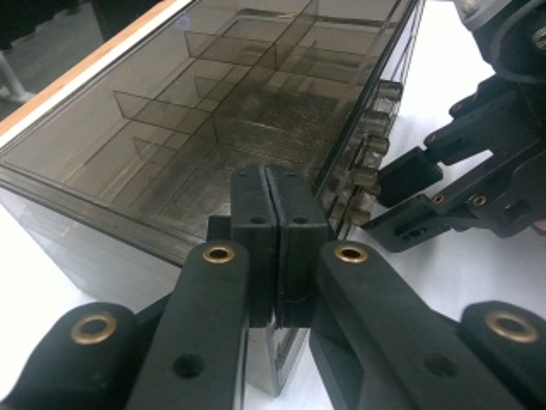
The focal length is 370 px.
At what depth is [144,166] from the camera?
0.229 metres

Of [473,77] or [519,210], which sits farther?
[473,77]

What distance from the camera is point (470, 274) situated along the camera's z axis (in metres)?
0.218

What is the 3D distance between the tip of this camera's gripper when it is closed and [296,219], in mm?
29

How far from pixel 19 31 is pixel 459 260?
8.526ft

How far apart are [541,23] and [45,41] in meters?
2.670

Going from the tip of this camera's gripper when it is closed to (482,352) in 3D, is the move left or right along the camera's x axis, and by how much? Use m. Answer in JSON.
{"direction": "right", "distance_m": 0.032}

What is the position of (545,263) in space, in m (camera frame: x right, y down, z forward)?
(0.151, 0.033, 0.221)

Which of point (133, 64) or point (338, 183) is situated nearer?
point (338, 183)

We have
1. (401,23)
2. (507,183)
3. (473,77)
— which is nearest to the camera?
(507,183)

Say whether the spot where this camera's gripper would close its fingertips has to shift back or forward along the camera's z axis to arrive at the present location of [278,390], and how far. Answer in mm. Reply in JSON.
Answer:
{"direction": "forward", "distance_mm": 57}

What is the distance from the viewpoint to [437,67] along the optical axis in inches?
14.01

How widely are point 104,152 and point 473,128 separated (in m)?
0.197

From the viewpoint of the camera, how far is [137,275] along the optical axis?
0.133 m

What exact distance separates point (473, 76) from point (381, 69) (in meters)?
0.223

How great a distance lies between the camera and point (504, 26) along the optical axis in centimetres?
13.7

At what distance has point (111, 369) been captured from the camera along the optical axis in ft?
0.167

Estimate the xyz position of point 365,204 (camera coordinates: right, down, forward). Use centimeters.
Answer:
(5.1, -0.1, 21.3)

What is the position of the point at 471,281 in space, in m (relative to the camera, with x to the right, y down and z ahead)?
(0.109, 0.042, 0.215)

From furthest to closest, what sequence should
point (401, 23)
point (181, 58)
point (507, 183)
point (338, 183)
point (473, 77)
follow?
point (473, 77), point (181, 58), point (401, 23), point (507, 183), point (338, 183)

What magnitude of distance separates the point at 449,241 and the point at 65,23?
2.814m

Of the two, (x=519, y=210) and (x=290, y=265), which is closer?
(x=290, y=265)

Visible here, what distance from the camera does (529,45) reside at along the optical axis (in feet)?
0.457

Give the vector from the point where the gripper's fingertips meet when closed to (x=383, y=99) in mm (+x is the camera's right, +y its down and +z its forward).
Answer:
(52, -56, 66)

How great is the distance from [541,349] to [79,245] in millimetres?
146

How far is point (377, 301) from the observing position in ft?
0.212

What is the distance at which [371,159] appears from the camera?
19.5cm
